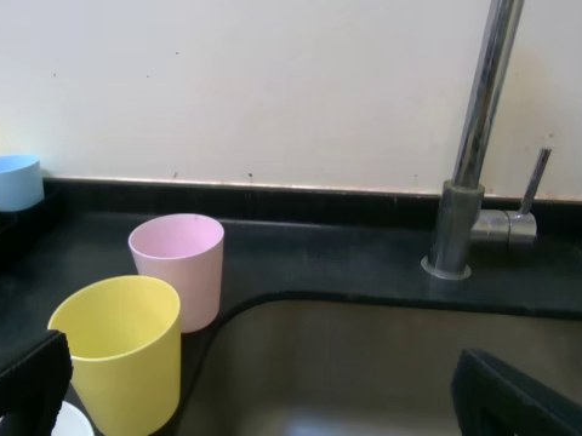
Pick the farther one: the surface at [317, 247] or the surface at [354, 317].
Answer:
My answer is the surface at [317, 247].
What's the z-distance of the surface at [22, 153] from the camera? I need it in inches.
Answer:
About 20.1 inches.
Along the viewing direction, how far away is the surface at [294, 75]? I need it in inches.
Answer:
I'd say 17.6 inches.
